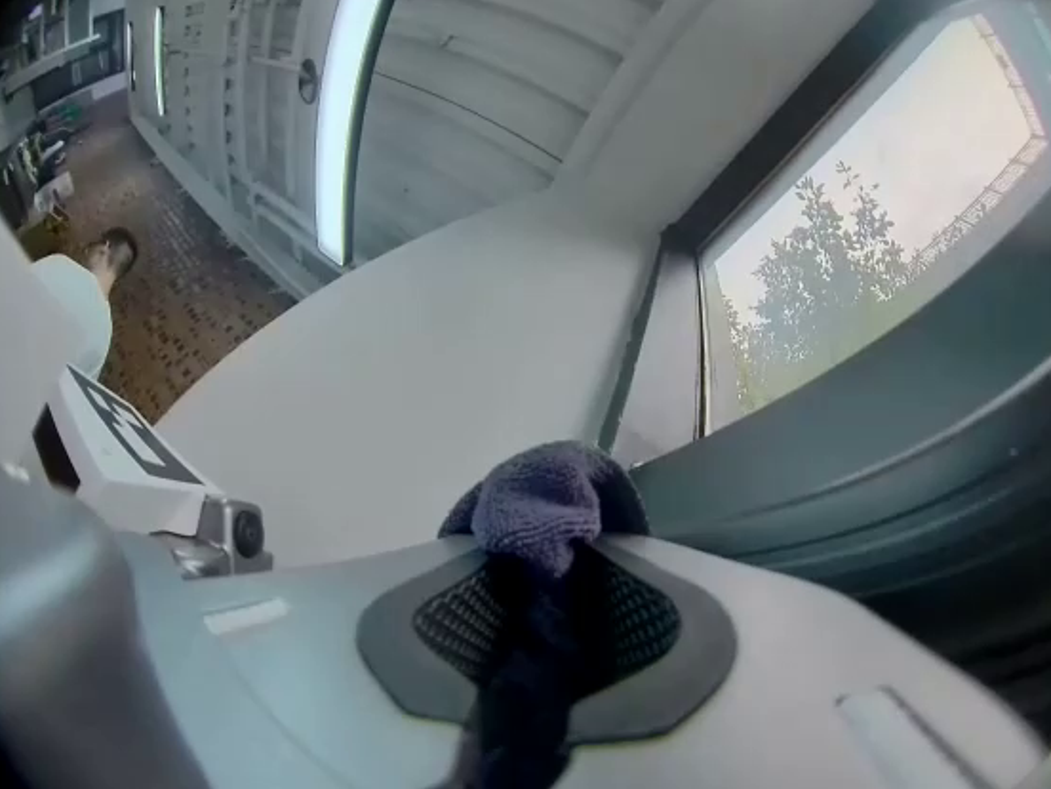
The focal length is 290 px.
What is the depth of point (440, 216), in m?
1.262
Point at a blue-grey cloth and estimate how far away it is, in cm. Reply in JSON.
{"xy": [547, 502], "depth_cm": 8.3}
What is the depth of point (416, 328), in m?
0.227
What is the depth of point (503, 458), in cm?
20.8
